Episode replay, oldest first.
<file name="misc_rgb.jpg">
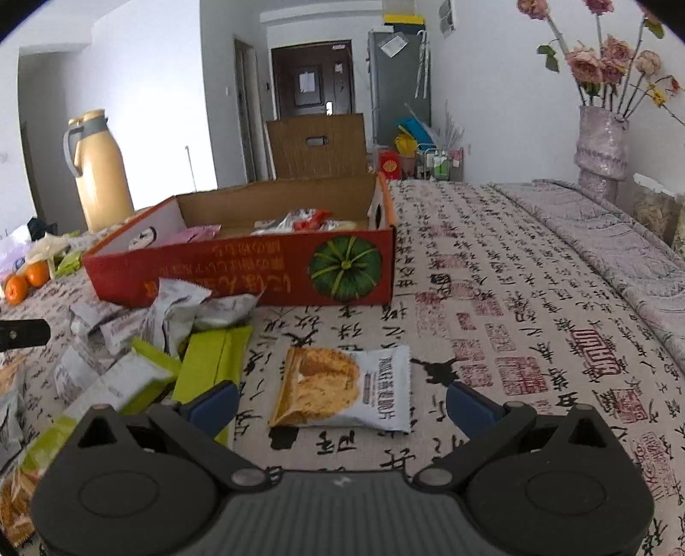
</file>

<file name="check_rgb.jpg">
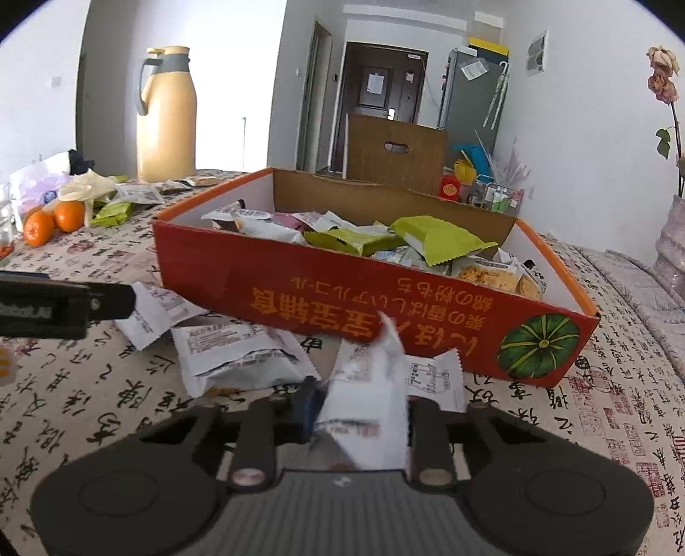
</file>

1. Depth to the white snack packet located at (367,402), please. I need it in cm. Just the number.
9.8
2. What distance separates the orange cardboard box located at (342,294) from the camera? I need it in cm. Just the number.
19.5
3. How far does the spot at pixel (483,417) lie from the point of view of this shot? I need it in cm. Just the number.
7.9
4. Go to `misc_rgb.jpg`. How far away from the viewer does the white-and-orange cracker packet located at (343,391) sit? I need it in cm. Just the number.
13.2
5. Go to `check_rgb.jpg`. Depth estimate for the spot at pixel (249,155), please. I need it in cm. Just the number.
254.5
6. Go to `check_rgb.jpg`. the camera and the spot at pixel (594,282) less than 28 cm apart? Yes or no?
no
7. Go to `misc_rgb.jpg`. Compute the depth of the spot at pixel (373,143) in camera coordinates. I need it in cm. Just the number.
280.3
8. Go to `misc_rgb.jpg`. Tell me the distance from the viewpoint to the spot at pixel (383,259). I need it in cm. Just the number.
24.3
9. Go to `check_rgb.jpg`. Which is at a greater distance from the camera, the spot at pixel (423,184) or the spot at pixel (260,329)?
spot at pixel (423,184)
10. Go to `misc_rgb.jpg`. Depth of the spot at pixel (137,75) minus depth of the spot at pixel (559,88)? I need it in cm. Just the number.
123.0
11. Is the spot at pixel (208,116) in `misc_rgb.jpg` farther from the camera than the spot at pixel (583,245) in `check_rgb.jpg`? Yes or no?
yes
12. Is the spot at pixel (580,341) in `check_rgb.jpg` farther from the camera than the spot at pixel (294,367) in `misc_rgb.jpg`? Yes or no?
yes
